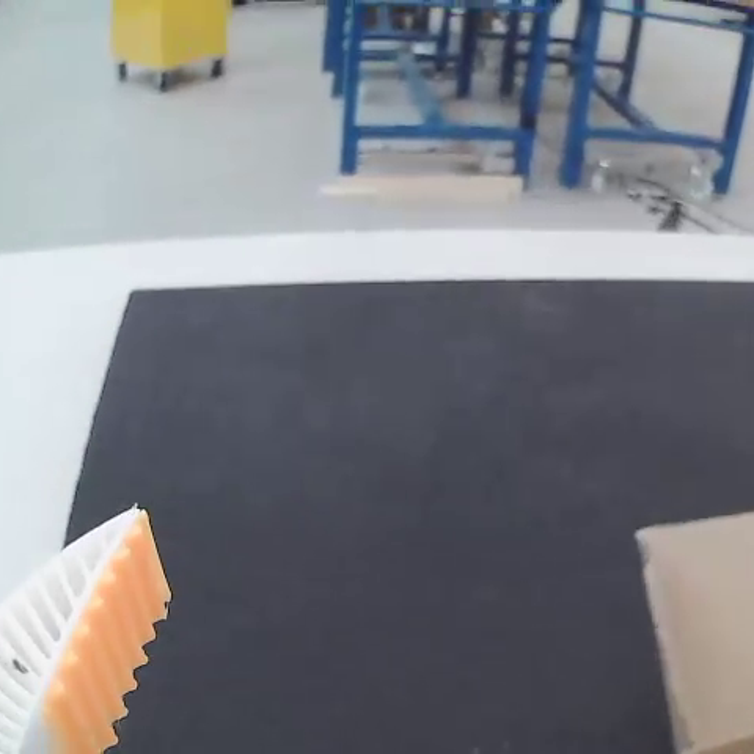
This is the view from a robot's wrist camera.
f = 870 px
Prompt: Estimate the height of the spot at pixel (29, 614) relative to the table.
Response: 37.0 centimeters.

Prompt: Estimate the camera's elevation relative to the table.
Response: 45.5 centimeters.

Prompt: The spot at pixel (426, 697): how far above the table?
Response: 0.0 centimeters.

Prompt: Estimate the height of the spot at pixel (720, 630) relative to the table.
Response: 12.0 centimeters.

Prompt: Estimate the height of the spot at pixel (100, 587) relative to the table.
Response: 36.8 centimeters.

